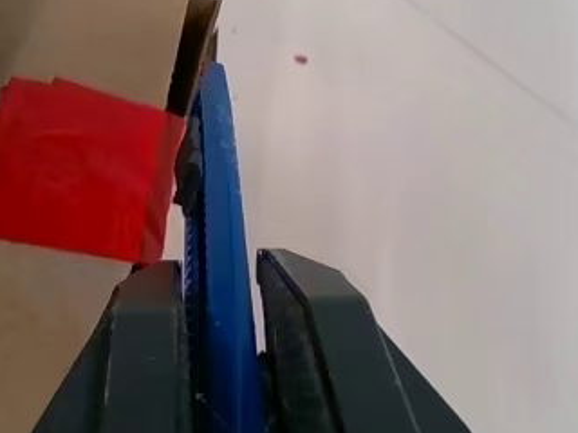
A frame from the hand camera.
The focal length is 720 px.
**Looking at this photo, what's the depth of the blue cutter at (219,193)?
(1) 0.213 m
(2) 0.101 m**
2

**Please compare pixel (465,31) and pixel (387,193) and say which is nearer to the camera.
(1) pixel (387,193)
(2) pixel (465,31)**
1

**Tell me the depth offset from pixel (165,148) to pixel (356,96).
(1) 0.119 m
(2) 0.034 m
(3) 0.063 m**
1

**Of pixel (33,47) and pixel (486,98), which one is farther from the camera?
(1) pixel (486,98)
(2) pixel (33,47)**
1

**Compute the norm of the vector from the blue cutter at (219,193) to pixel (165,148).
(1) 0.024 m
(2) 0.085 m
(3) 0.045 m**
2

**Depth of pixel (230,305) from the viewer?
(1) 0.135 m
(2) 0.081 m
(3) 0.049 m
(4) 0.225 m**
2

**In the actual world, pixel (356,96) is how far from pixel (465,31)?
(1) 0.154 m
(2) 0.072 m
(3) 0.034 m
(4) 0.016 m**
2

